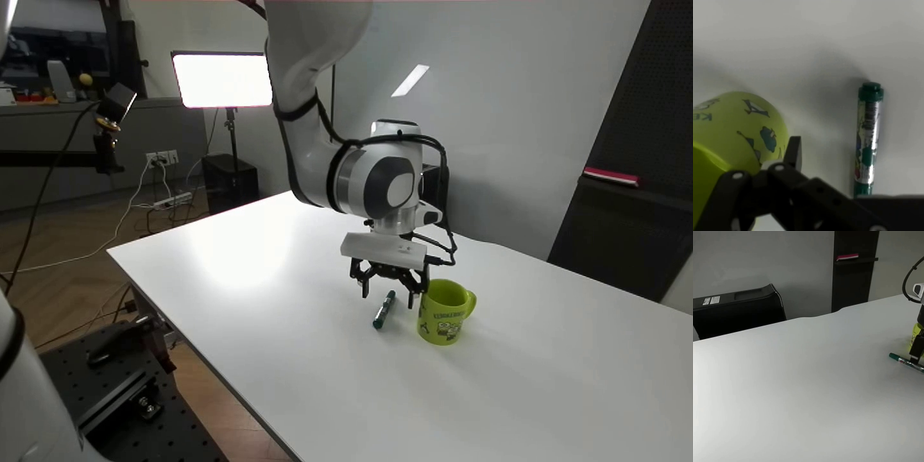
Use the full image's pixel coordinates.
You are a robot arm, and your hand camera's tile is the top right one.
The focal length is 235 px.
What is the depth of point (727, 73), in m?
0.195
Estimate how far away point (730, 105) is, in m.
0.169
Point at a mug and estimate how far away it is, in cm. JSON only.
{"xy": [721, 128], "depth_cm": 14.0}
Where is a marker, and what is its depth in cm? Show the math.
Position in the image: (867, 138)
Edges: (856, 139), (877, 140)
Span in the image = sqrt((877 - 856)**2 + (140 - 139)**2) = 21 px
True span ~ 1.8 cm
Distance from the camera = focal length * true span / span in the image = 235 * 1.8 / 21 = 20.1 cm
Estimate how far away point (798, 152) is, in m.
0.135
